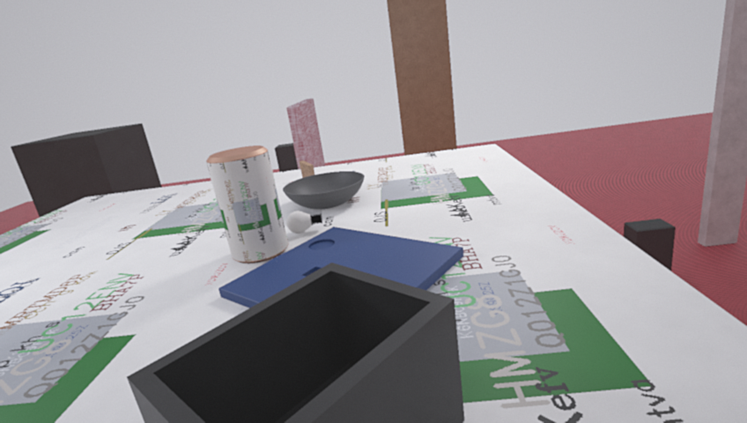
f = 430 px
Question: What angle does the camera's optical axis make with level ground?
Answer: 19°.

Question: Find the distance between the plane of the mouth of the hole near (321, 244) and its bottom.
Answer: 0.3 cm.

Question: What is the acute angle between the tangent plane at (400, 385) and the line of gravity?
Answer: 0°.

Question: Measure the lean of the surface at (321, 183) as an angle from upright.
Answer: 38°.

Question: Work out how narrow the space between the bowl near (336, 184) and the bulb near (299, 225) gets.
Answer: 4.4 cm.

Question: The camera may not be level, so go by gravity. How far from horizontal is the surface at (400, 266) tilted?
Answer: 0°.

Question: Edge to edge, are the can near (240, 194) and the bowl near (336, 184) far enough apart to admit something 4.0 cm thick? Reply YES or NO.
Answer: YES.

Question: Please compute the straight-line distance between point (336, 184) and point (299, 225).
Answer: 17.9 cm.

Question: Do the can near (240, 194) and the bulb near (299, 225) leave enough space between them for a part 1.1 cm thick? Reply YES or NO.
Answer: YES.

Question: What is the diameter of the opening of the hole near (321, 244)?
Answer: 3.0 cm.

